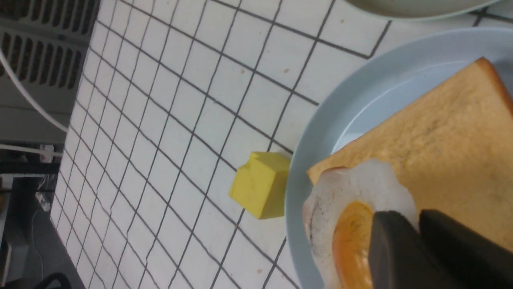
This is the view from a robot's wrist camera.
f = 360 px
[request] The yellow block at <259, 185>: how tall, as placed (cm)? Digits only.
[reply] 3.5
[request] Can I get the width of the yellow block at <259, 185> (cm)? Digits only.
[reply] 3.8
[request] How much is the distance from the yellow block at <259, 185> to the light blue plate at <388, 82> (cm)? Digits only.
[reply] 10.6
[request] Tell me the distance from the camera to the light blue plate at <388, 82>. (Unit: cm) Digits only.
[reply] 22.2
